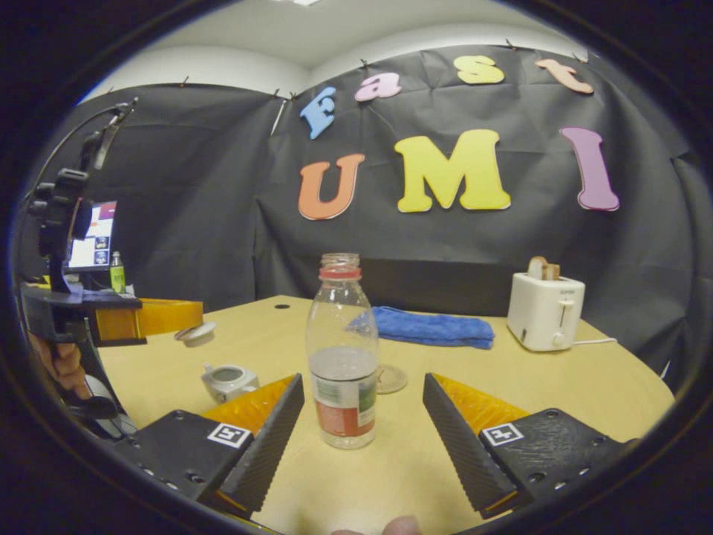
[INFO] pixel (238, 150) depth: 45.7 in
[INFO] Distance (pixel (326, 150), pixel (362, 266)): 27.1 in
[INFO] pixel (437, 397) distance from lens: 4.2 in
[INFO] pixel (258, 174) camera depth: 49.0 in
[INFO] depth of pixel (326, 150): 40.7 in
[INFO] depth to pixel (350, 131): 37.7 in
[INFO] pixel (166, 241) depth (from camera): 36.0 in
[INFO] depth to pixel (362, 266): 34.0 in
